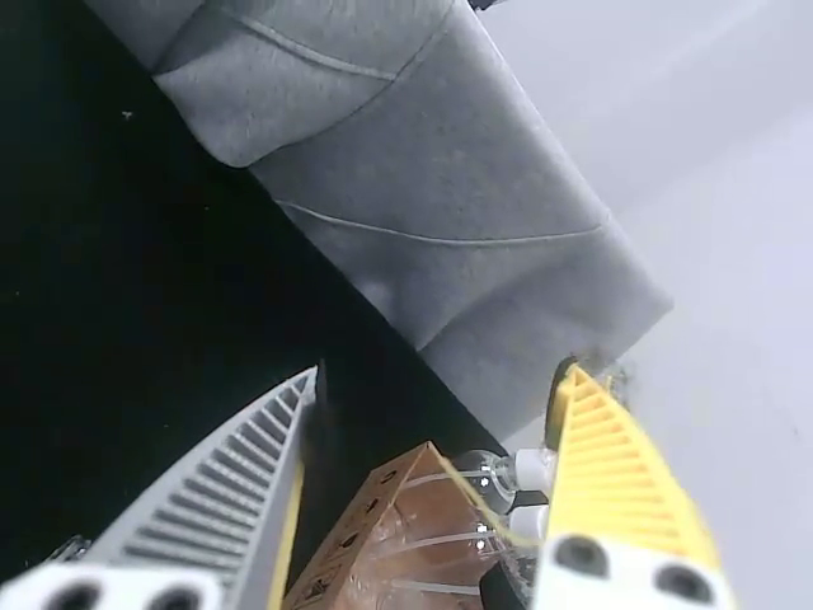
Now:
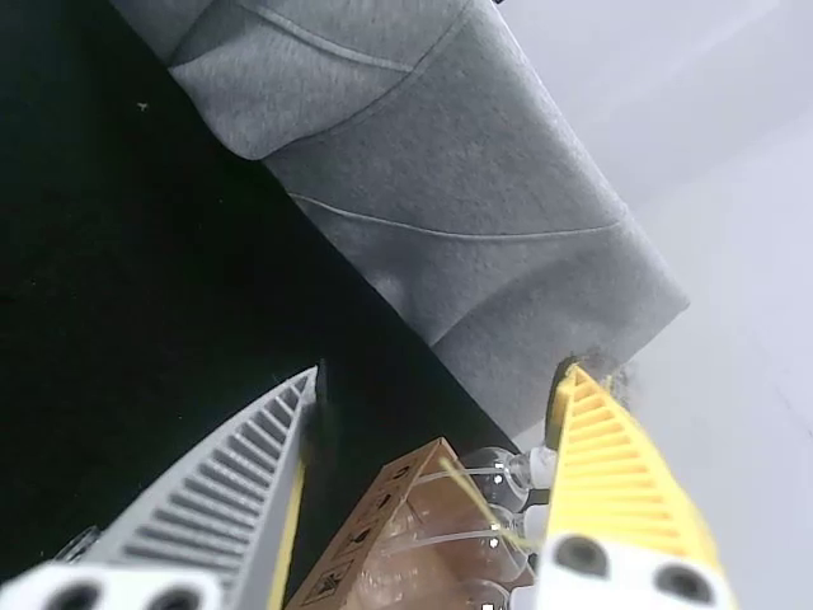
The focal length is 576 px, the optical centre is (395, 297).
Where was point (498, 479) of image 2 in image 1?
[485, 482]
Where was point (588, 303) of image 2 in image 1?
[573, 306]
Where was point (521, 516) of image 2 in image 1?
[507, 518]
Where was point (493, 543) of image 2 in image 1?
[480, 545]
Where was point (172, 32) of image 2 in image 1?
[156, 41]
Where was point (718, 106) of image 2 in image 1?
[700, 110]
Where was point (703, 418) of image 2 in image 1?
[689, 419]
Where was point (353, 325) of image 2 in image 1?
[340, 331]
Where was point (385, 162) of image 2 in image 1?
[370, 168]
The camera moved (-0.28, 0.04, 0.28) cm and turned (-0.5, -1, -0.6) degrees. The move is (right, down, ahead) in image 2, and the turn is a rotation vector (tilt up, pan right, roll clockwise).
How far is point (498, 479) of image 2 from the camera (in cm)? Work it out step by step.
In image 1: (485, 482)
Lens distortion: small
With the camera's turn undone = (485, 482) rotated by (0.5, 1, 0.6) degrees = (493, 478)
Parallax in x = 493 - 498 = -5 px, too small to triangulate
Estimated depth ~ 32.1 cm
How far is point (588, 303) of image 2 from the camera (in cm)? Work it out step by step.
In image 1: (573, 306)
Lens distortion: small
With the camera's turn undone = (573, 306) rotated by (0.5, 1, 0.6) degrees = (584, 303)
Parallax in x = 584 - 588 = -4 px, too small to triangulate
Estimated depth ~ 47.3 cm
